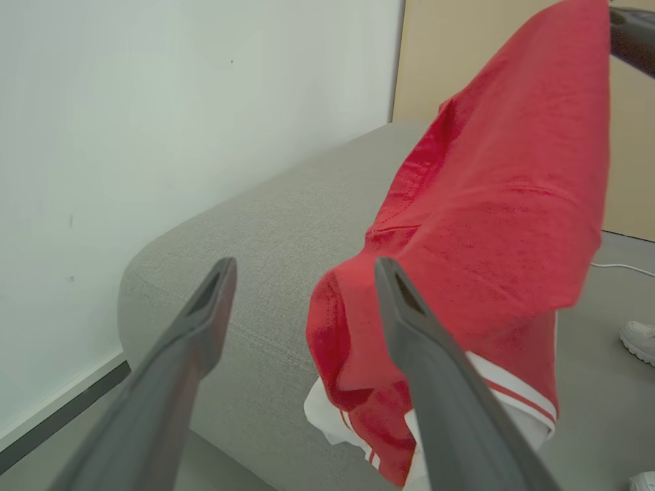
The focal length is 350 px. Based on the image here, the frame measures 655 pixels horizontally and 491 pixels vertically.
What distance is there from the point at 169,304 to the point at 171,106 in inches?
15.06

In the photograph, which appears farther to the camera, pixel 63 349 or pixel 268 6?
pixel 268 6

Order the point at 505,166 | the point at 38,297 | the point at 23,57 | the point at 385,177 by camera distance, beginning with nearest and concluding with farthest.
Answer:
the point at 505,166, the point at 23,57, the point at 38,297, the point at 385,177

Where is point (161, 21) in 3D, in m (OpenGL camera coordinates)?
(-0.262, 0.358, -0.533)

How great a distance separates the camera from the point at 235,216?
1.710 feet

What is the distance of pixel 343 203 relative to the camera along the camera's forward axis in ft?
1.838

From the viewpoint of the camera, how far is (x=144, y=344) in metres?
0.430

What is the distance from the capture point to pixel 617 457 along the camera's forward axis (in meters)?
0.598

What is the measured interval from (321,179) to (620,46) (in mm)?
495

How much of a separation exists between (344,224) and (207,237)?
19.5 centimetres

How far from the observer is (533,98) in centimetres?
16.7

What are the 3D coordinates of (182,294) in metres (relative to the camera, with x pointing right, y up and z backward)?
(-0.172, -0.058, -0.399)

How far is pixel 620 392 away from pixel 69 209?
108.2cm

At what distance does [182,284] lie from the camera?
408mm

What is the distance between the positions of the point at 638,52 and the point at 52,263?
0.664 meters

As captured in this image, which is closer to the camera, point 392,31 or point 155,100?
point 155,100

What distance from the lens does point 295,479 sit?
1.209 ft

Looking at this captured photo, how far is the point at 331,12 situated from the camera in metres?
0.905

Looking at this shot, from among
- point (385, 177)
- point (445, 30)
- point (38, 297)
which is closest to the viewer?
point (38, 297)

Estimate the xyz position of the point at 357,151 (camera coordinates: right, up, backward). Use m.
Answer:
(0.071, 0.221, -0.828)

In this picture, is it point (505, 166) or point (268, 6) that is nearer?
point (505, 166)

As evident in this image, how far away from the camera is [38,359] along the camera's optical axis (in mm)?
509

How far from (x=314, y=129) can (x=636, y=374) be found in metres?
0.975
